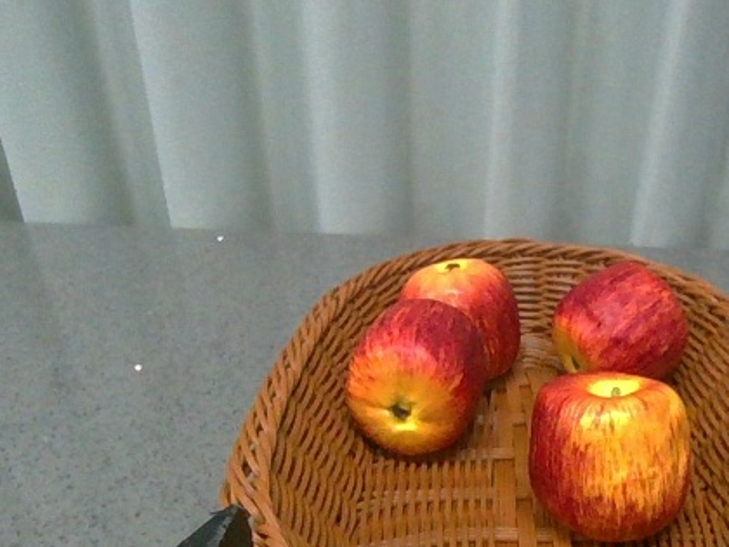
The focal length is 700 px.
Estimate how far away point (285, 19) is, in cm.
60.4
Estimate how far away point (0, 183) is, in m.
0.693
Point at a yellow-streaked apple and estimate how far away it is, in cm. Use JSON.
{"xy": [417, 365], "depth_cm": 31.1}
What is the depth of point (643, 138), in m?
0.630
